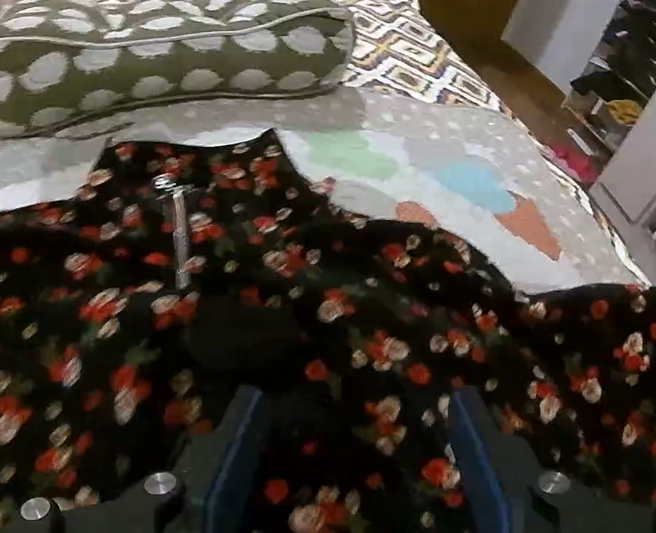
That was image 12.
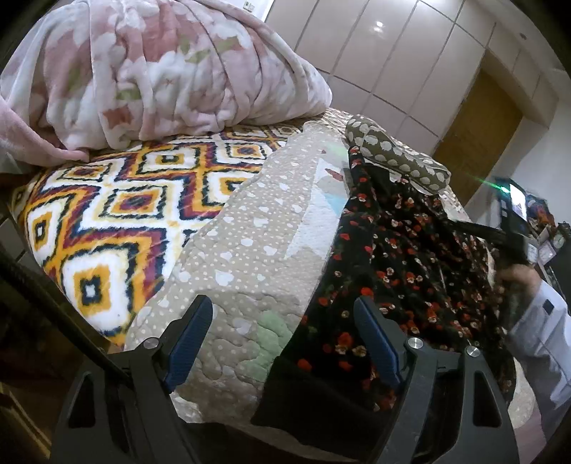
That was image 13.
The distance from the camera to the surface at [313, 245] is 27 cm.
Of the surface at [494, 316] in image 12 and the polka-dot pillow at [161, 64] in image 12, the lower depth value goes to the surface at [494, 316] in image 12.
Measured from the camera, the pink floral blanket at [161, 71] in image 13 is 22 cm away.
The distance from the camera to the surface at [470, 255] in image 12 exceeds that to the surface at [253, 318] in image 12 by 7 cm.
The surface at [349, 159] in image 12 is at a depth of 43 cm.
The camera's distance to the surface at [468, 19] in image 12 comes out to 264 cm.
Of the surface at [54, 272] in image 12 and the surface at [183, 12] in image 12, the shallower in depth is the surface at [54, 272] in image 12.
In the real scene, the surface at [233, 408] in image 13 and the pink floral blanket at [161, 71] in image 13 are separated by 42 cm, point to point.
